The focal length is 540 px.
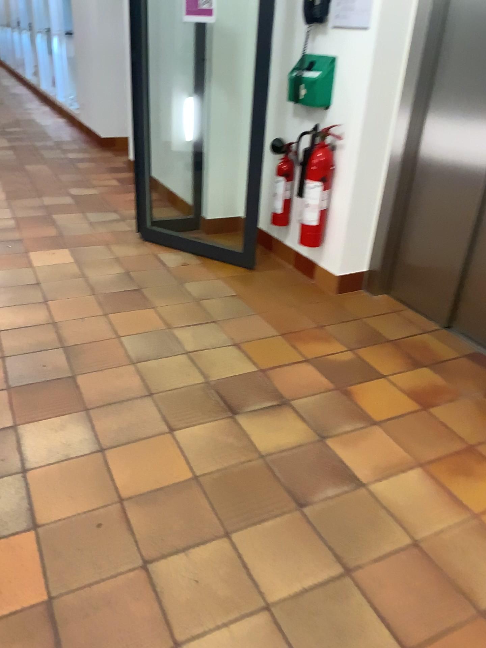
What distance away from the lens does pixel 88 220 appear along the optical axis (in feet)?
13.3

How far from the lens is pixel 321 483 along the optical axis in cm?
179

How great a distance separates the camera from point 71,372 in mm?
2289

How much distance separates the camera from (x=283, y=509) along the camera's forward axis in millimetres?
1688

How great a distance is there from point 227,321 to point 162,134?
2478mm

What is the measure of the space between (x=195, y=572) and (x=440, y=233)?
2.09 meters

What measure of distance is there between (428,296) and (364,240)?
1.52 feet

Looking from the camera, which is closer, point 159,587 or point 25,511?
point 159,587

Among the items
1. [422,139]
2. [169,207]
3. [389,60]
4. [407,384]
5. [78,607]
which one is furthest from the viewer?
[169,207]

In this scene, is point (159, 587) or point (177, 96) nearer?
point (159, 587)

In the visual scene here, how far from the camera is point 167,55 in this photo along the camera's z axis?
407 cm

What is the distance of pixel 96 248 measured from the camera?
3566 millimetres

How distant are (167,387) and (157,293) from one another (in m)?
0.91

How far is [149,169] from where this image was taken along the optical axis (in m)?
4.74

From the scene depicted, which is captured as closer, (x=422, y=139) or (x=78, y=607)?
(x=78, y=607)

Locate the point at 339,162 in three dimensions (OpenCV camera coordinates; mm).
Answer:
(533, -850, 2955)

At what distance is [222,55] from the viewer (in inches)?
135

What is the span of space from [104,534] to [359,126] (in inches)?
89.1

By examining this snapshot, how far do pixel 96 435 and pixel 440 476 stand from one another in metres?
1.22

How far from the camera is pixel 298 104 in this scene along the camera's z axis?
307 centimetres

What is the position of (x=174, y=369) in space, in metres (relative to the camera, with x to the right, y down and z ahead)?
(-0.29, 0.23, 2.34)

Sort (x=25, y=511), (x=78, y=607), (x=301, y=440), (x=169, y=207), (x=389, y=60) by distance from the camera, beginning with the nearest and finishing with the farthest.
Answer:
(x=78, y=607)
(x=25, y=511)
(x=301, y=440)
(x=389, y=60)
(x=169, y=207)

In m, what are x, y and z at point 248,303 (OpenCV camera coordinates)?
(0.03, -0.07, 2.97)
